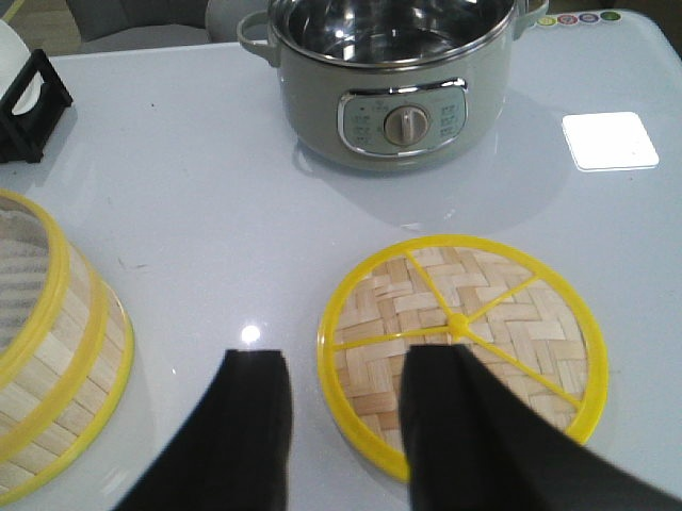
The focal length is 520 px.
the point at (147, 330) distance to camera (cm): 47.1
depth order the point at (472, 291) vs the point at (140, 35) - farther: point at (140, 35)
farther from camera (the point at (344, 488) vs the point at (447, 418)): point at (344, 488)
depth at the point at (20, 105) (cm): 60.9
